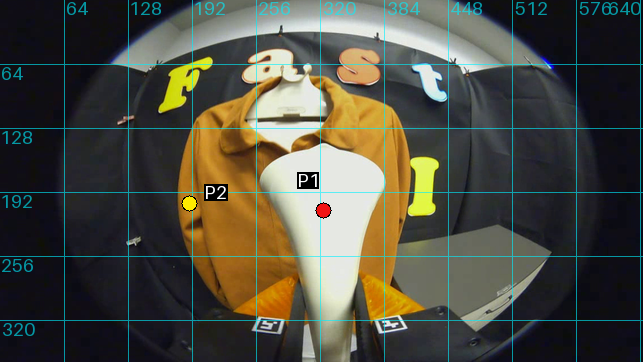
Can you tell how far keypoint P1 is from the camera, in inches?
4.5 inches

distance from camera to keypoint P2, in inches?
10.7 inches

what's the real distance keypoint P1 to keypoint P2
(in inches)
11.3 inches

